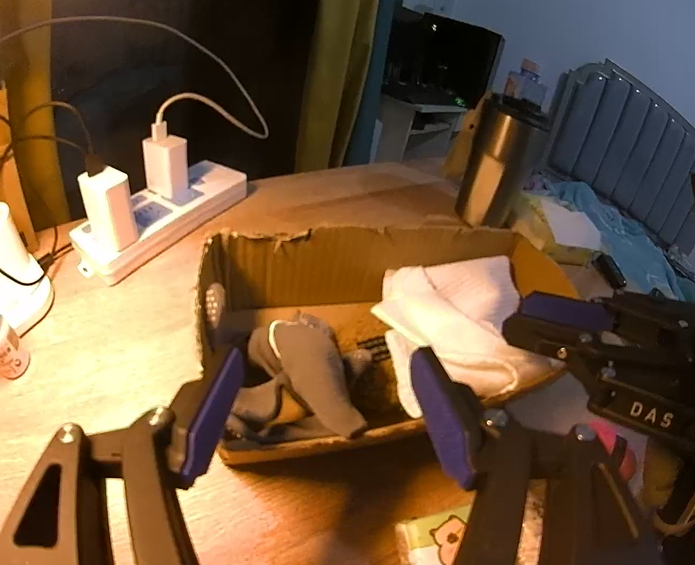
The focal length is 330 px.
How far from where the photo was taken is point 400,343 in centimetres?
18.8

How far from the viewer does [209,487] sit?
0.455ft

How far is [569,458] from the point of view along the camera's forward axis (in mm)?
63

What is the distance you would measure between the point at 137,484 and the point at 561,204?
19.08 inches

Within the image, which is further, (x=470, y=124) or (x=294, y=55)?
(x=294, y=55)

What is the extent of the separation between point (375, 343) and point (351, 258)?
0.209 feet

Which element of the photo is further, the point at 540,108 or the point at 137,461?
the point at 540,108

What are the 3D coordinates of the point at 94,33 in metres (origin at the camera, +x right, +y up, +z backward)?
(-0.374, 0.376, -0.269)

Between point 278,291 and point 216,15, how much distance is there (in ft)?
2.18

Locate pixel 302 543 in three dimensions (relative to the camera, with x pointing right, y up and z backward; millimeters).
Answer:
(-20, -135, -129)

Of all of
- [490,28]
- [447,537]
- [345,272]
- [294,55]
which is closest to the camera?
[447,537]

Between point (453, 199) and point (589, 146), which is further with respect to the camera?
point (589, 146)

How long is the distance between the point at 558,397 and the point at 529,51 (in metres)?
2.03

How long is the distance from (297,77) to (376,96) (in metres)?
0.27

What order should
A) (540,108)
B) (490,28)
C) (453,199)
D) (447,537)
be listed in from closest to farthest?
(447,537) < (540,108) < (453,199) < (490,28)

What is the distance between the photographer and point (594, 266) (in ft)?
1.31

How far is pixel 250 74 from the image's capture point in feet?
2.12

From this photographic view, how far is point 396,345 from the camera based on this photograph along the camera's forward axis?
188 millimetres

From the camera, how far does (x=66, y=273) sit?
0.21m

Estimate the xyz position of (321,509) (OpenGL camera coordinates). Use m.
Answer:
(-0.011, -0.122, -0.145)

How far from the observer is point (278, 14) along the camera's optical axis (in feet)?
1.95

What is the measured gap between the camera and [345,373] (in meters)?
0.16

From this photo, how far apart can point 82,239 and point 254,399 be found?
21.4cm
